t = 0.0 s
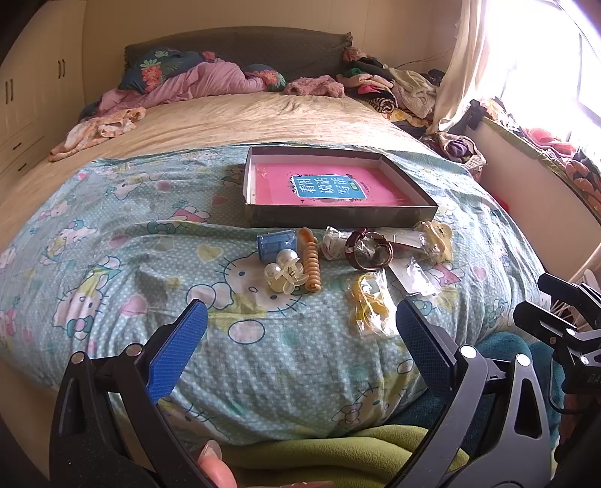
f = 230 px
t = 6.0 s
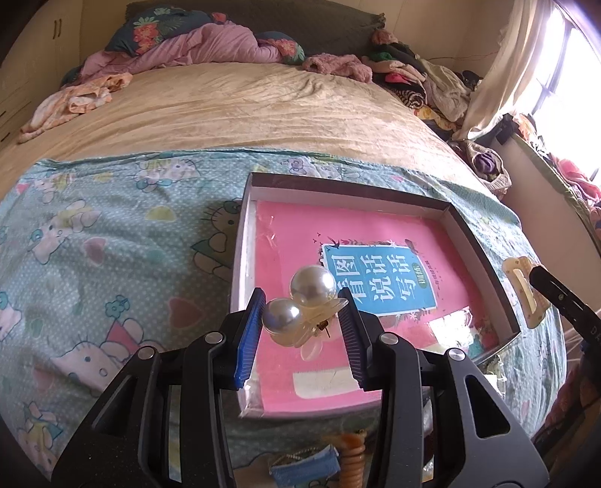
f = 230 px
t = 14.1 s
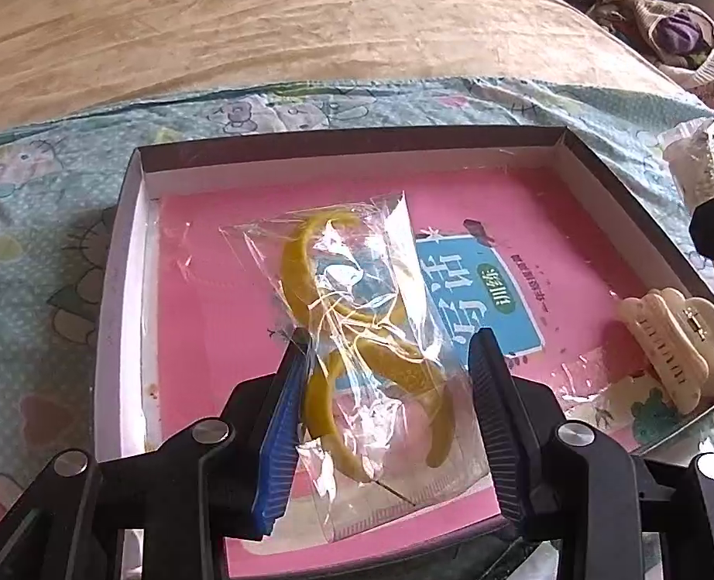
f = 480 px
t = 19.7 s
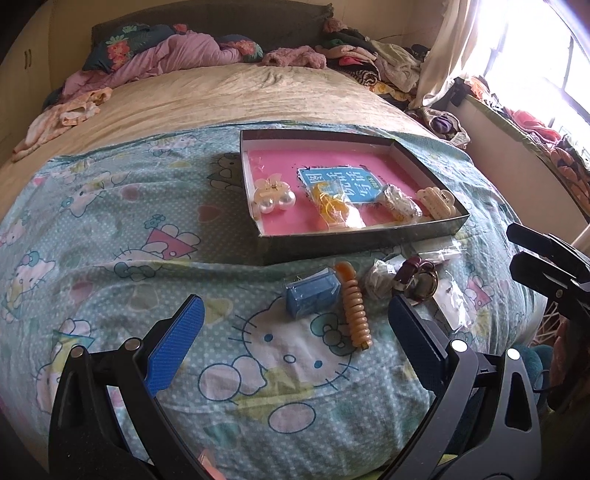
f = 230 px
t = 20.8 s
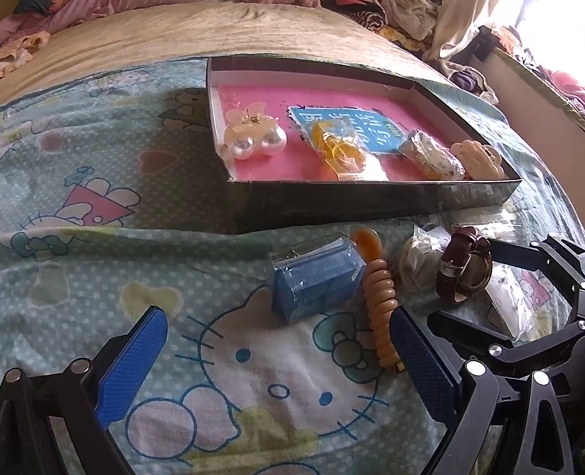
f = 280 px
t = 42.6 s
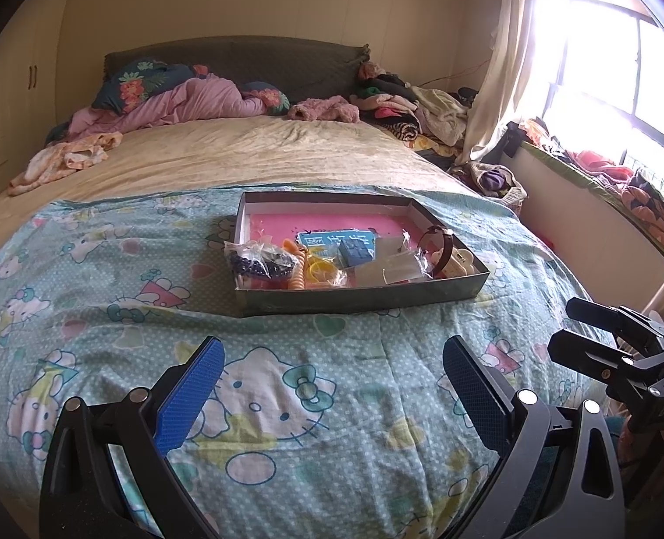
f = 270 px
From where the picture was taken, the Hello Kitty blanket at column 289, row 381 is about eight inches away.
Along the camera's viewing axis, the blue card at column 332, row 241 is fifteen inches out.
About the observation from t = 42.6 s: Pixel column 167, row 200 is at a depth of sixteen inches.
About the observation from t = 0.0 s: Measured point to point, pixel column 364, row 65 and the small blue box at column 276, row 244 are seventy-seven inches apart.
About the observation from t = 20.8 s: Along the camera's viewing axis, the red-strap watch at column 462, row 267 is five inches out.
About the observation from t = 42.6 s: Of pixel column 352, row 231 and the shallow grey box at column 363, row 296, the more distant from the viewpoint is pixel column 352, row 231.
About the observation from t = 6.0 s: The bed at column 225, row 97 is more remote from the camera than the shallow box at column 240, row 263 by thirteen inches.
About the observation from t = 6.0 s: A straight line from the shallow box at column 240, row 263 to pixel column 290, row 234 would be three inches long.
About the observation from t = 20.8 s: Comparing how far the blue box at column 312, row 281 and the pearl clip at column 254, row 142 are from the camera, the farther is the pearl clip.
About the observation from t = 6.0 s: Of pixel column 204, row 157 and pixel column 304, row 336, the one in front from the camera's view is pixel column 304, row 336.
